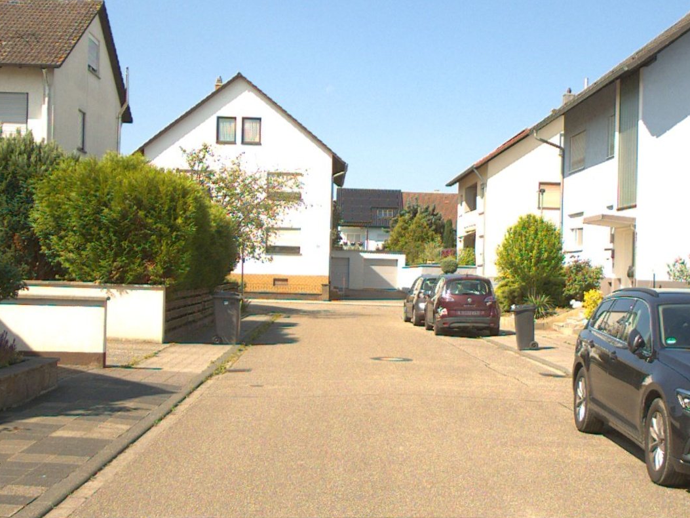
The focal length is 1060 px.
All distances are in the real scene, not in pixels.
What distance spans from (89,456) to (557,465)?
388cm

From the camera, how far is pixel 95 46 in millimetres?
38473

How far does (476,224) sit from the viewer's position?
200ft

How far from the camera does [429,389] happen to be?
14.1 metres

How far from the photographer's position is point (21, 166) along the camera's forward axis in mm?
22770

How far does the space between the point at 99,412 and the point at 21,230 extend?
12.8m

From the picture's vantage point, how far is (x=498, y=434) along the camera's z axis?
10.4m

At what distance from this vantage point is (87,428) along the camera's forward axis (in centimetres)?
1013

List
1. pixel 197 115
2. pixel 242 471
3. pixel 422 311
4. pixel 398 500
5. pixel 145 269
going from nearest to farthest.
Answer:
pixel 398 500, pixel 242 471, pixel 145 269, pixel 422 311, pixel 197 115

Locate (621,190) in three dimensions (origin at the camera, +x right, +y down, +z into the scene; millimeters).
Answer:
(8352, -1967, 31933)

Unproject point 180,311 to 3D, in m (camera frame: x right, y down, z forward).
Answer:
(-3.83, 1.15, 24.67)

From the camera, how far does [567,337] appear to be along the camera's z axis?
27.2m

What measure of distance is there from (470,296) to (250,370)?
40.3 ft

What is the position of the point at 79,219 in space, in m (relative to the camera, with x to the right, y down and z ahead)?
(-5.43, -0.75, 21.67)

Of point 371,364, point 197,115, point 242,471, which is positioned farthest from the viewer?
point 197,115

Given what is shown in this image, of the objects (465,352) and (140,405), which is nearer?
(140,405)

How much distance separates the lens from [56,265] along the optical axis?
23.3 m

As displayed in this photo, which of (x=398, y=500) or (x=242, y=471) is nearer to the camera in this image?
(x=398, y=500)

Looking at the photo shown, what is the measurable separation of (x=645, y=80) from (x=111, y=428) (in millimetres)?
23018

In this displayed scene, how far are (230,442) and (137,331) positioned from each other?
1251 centimetres

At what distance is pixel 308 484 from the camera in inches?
304

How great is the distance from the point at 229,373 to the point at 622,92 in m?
19.5

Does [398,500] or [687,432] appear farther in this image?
[687,432]
